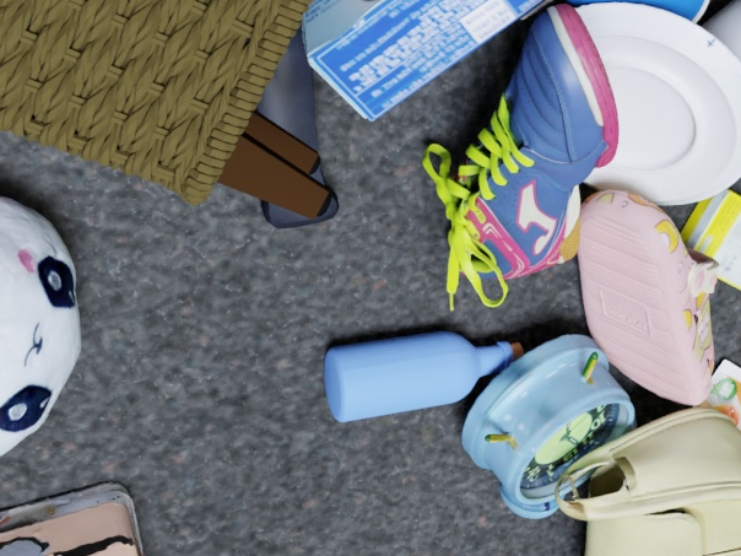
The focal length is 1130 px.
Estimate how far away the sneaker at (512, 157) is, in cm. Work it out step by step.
Opposite edges: (566, 4), (449, 307)
Actual span parallel to the image plane: about 18.4 cm
Span in pixels = sqrt((566 - 449)^2 + (307 - 4)^2) = 325 px
Depth = focal length * actual span / span in pixels = 1130 * 18.4 / 325 = 64.0 cm
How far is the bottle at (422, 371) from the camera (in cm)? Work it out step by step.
Opposite edges: (323, 377), (519, 350)
Actual span parallel to the image plane: about 13.0 cm
Span in pixels = sqrt((519 - 323)^2 + (377 - 350)^2) = 198 px
Depth = focal length * actual span / span in pixels = 1130 * 13.0 / 198 = 74.2 cm
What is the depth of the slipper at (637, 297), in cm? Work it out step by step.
Opposite edges: (645, 199), (645, 388)
Actual span parallel to the image plane: about 12.9 cm
Span in pixels = 388 - 199 = 189 px
Depth = focal length * actual span / span in pixels = 1130 * 12.9 / 189 = 77.1 cm
